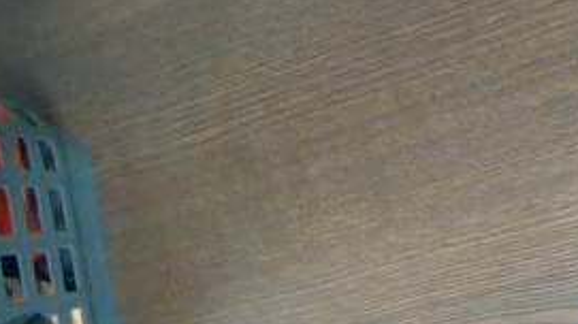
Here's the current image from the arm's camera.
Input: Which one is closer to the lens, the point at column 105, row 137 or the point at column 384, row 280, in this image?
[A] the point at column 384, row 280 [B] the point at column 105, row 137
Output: A
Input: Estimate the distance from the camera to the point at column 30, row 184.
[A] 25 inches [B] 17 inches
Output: B
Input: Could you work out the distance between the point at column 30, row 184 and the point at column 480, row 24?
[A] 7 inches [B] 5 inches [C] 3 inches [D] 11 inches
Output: D
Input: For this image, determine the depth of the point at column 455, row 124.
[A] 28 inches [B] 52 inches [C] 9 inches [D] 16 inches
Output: D
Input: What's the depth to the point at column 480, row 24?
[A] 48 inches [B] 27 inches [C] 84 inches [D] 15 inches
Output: D
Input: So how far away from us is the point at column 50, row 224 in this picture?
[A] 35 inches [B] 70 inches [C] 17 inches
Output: C
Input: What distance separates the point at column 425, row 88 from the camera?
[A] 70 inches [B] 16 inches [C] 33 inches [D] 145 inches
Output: B
